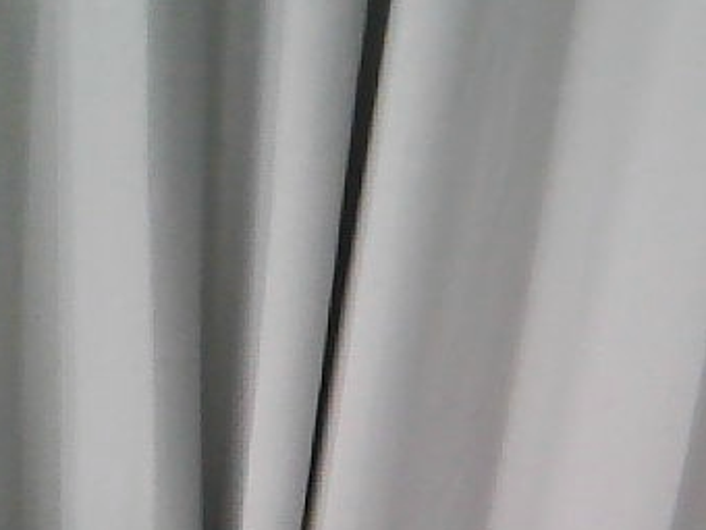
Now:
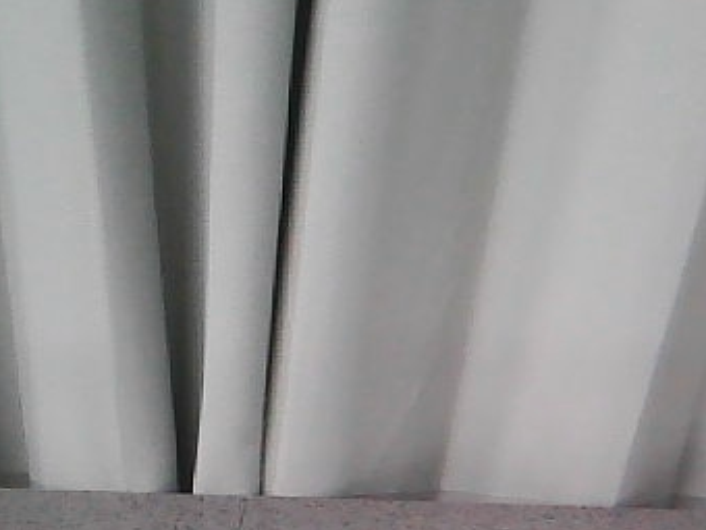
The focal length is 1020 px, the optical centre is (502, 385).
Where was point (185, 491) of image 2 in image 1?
out of view
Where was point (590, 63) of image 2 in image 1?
[584, 314]
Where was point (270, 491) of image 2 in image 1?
out of view
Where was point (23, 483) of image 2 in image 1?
out of view
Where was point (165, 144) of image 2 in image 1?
[212, 389]
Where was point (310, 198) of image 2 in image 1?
[338, 433]
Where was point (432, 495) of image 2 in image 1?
out of view
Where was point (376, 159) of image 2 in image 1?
[398, 398]
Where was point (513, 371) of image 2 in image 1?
out of view
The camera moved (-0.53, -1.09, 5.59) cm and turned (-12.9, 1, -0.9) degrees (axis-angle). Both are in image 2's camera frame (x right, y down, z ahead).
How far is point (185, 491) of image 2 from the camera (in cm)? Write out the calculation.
In image 1: out of view, so can't triangulate
Depth by eye ~ 66.0 cm
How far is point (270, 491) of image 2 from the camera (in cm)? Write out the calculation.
In image 1: out of view, so can't triangulate
Depth by eye ~ 65.9 cm
